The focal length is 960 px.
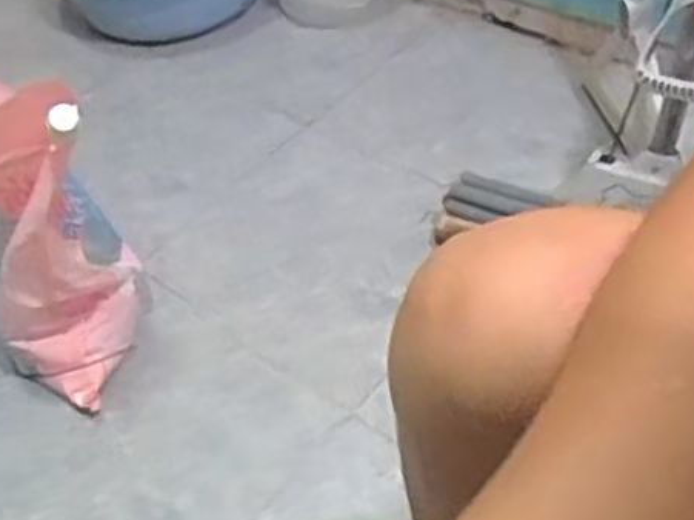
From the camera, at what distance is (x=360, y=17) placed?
135.4 centimetres

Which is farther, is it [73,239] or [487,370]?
[73,239]

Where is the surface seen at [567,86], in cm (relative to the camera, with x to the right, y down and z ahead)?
(27.6, -21.9, 122.0)

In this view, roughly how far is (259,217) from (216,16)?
0.405 m

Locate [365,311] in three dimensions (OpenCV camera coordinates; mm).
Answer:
(18, 53, 1002)

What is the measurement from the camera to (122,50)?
1.355 meters

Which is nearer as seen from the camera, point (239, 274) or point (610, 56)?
point (239, 274)

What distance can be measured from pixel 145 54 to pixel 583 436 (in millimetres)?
1162

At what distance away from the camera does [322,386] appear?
93.5 cm

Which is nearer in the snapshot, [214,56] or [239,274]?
[239,274]

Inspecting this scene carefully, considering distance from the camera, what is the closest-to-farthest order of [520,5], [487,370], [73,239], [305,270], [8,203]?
[487,370] → [8,203] → [73,239] → [305,270] → [520,5]

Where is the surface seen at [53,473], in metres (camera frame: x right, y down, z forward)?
(-0.268, 0.194, 0.869)

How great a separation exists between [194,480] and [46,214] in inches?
10.64

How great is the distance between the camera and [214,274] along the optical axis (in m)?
1.032

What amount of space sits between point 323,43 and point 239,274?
1.504ft

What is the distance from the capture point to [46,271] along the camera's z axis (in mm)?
811

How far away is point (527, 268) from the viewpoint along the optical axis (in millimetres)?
385

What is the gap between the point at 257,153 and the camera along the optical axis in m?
1.181

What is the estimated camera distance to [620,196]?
36.12 inches

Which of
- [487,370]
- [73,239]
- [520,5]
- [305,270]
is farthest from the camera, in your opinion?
[520,5]

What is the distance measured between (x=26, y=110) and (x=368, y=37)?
2.153ft

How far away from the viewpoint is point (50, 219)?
78.8cm

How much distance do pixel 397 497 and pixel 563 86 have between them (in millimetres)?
616
